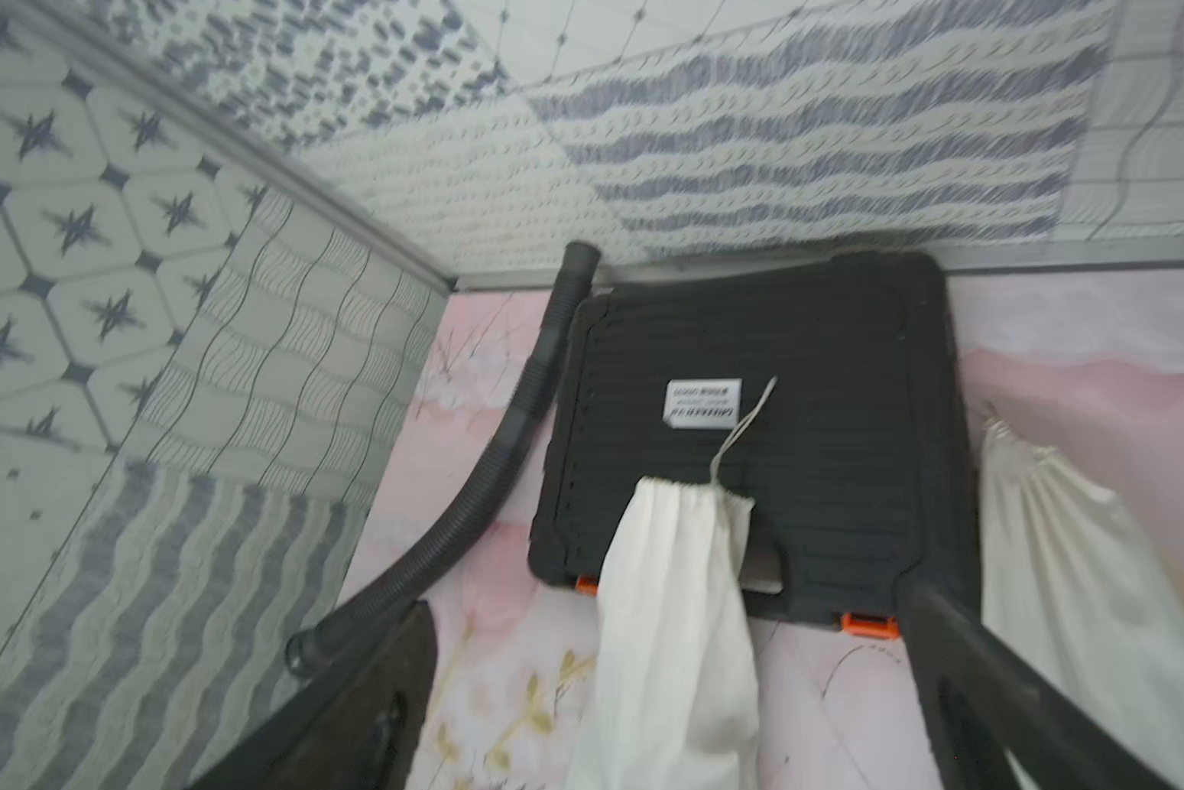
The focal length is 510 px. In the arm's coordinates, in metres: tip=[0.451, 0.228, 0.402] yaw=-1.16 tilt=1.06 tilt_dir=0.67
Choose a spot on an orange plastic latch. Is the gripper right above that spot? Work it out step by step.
Orange plastic latch: at (868, 627)
Going straight down, the gripper lands at: (872, 653)
Gap right in the picture ~ 0.006 m
Gap up in the picture ~ 0.014 m
Picture right, in the arm's axes = (cos(yaw), sin(yaw)) = (cos(-1.16), sin(-1.16)) = (0.399, -0.917)
Picture up, in the arm's axes = (-sin(yaw), cos(yaw)) = (0.917, 0.399)
Move = gap right * picture right + gap up * picture up = 0.006 * (0.399, -0.917) + 0.014 * (0.917, 0.399) = (0.015, 0.000) m
Goal = tip + move = (0.451, 0.228) + (0.015, 0.000) = (0.466, 0.228) m
Distance to move = sqrt(0.015**2 + 0.000**2) = 0.015 m
Lined up (within 0.02 m)? 0.015 < 0.02, so yes
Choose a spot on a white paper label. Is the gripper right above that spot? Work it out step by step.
White paper label: at (700, 404)
Going straight down, the gripper lands at: (872, 653)
Gap right in the picture ~ -0.103 m
Gap up in the picture ~ 0.176 m
Picture right, in the arm's axes = (cos(yaw), sin(yaw)) = (cos(-1.16), sin(-1.16)) = (0.399, -0.917)
Picture up, in the arm's axes = (-sin(yaw), cos(yaw)) = (0.917, 0.399)
Move = gap right * picture right + gap up * picture up = -0.103 * (0.399, -0.917) + 0.176 * (0.917, 0.399) = (0.120, 0.165) m
Goal = tip + move = (0.451, 0.228) + (0.120, 0.165) = (0.571, 0.393) m
Distance to move = sqrt(0.120**2 + 0.165**2) = 0.204 m
Lined up (within 0.02 m)? 0.204 >= 0.02, so no
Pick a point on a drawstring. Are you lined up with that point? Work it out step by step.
Drawstring: at (746, 421)
Going straight down, the gripper lands at: (872, 653)
Gap right in the picture ~ -0.062 m
Gap up in the picture ~ 0.153 m
Picture right, in the arm's axes = (cos(yaw), sin(yaw)) = (cos(-1.16), sin(-1.16)) = (0.399, -0.917)
Picture up, in the arm's axes = (-sin(yaw), cos(yaw)) = (0.917, 0.399)
Move = gap right * picture right + gap up * picture up = -0.062 * (0.399, -0.917) + 0.153 * (0.917, 0.399) = (0.116, 0.118) m
Goal = tip + move = (0.451, 0.228) + (0.116, 0.118) = (0.567, 0.346) m
Distance to move = sqrt(0.116**2 + 0.118**2) = 0.165 m
Lined up (within 0.02 m)? 0.165 >= 0.02, so no
